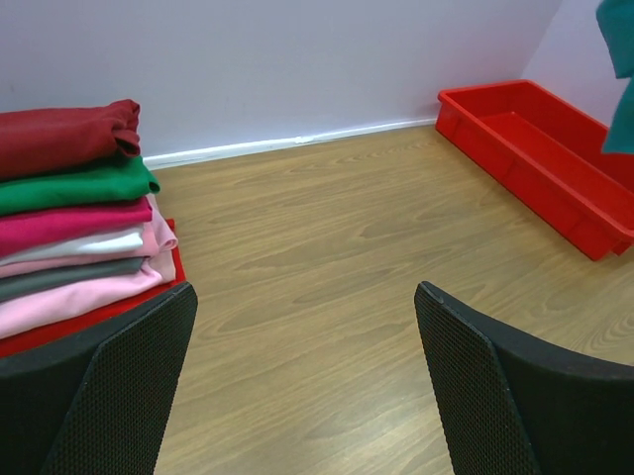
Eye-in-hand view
- left or right from the fingertips to the cloth at (43, 141): left
- the cloth at (43, 141) axial distance ahead of gripper: 18.6 centimetres
